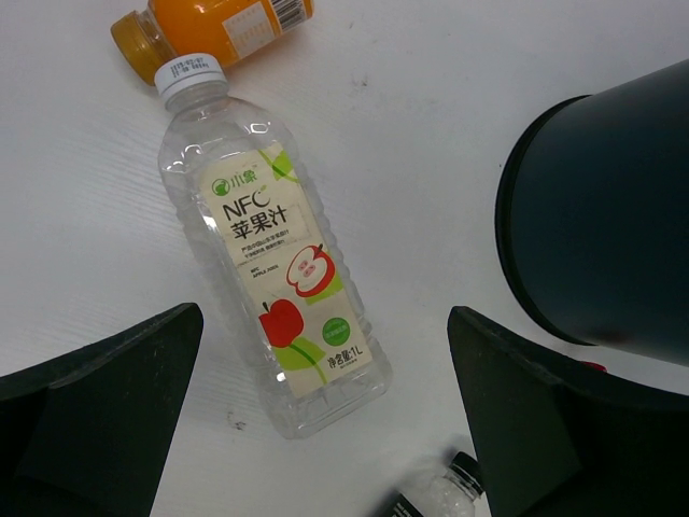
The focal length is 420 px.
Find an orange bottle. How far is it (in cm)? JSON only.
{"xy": [205, 27], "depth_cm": 23.7}
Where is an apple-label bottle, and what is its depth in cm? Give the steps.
Position in the image: (275, 280)
Endpoints: (182, 56), (339, 417)
Apparent span = √((339 − 182)² + (417 − 56)²) = 394 px
Actual span ≈ 22.4 cm
Depth = focal length × actual span ÷ apparent span = 420 × 22.4 ÷ 394 = 23.9 cm
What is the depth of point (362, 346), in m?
0.244
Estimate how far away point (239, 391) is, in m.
0.304
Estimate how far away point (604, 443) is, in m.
0.062
